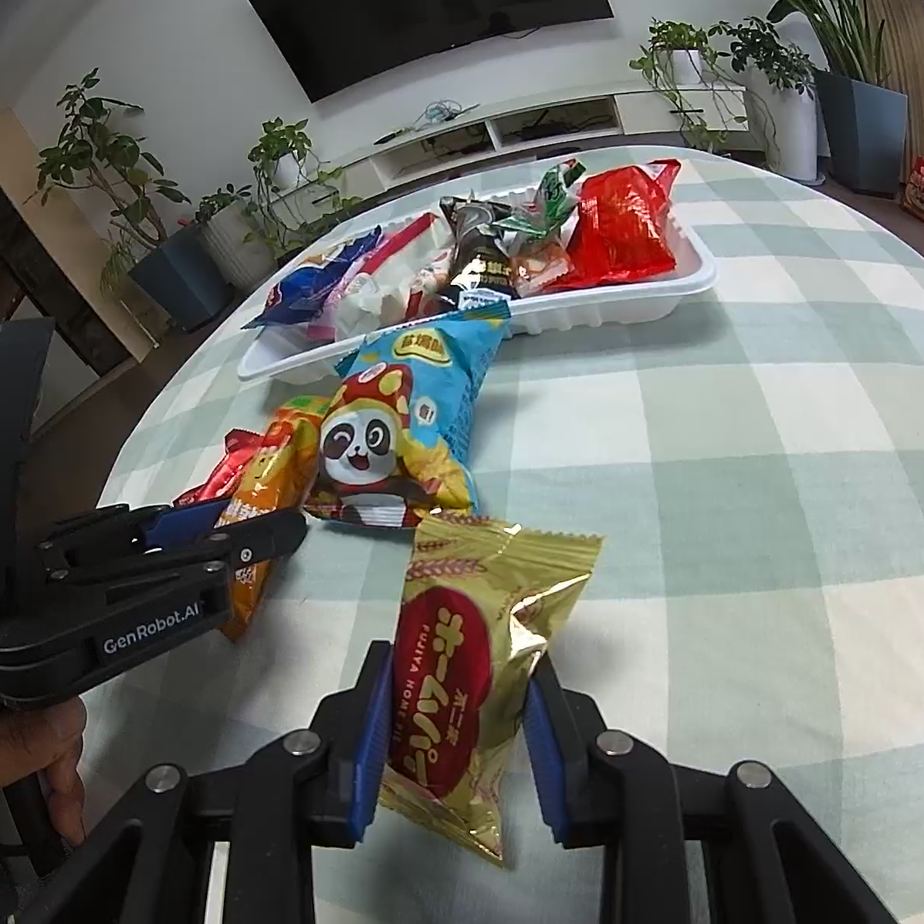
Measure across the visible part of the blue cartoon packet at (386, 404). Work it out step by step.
Physical size ≈ 5.3 cm
Opposite edges: (334, 395), (471, 419)
Apparent size = √((471 − 334)² + (419 − 395)²) = 139 px
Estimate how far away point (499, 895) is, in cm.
10.0
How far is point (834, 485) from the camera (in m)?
0.126
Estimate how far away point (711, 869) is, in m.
0.055
